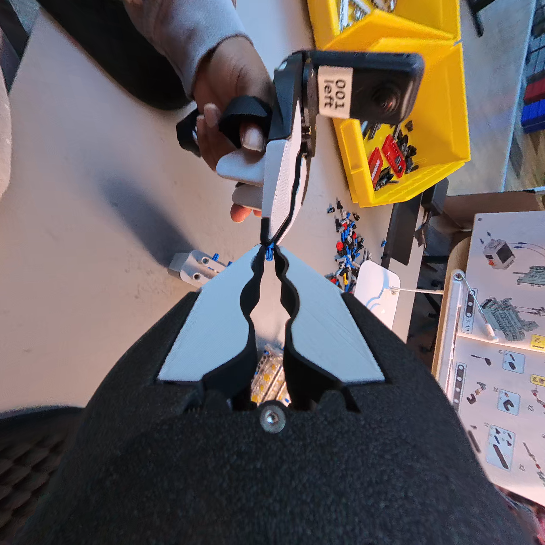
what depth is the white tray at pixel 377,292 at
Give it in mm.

503

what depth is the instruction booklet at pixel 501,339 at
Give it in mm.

306

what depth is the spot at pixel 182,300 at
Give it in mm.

92

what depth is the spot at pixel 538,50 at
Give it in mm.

3368

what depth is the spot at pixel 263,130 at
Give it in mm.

158

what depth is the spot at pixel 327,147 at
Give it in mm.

397

